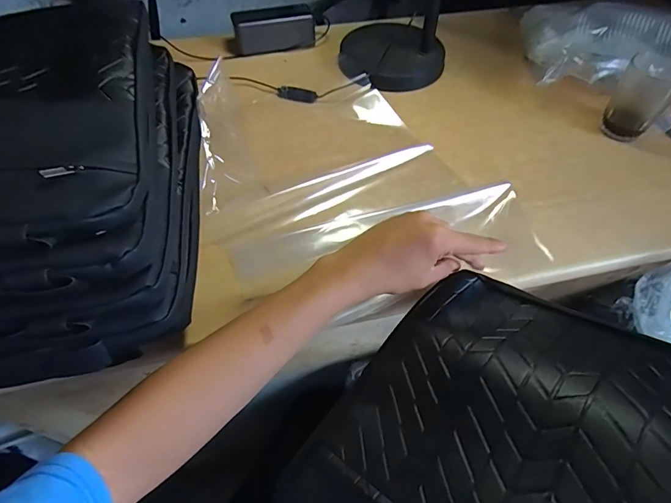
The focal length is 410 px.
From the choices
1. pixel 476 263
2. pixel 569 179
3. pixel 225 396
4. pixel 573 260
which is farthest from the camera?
pixel 569 179

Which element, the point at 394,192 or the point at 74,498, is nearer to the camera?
the point at 74,498

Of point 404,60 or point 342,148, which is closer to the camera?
point 342,148

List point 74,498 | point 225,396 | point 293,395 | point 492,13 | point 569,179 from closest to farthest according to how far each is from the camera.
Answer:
point 74,498, point 225,396, point 569,179, point 293,395, point 492,13

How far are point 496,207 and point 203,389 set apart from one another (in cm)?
33.5

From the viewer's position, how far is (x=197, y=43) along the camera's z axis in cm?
68.3

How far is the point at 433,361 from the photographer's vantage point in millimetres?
321

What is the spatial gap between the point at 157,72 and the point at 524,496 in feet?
1.686

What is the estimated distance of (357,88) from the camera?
0.590 m

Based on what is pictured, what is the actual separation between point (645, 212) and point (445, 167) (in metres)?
0.237

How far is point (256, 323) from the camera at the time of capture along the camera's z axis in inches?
12.75

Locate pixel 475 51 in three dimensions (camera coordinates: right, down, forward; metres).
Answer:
(0.239, -0.342, 0.691)

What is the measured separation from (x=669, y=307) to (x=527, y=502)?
30.7cm

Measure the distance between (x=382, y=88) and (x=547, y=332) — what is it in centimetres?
42.2

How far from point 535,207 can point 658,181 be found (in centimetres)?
18.1

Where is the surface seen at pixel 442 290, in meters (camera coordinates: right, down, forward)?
(0.101, 0.036, 0.379)

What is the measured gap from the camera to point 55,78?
0.373 meters

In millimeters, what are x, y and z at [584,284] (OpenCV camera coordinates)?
(325, 43, 525)

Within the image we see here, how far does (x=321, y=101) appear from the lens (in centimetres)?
59.6

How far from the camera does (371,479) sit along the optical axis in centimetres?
28.4

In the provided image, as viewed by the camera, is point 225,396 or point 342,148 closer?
point 225,396

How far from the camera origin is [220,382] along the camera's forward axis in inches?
12.05

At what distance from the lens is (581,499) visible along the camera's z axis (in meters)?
0.220
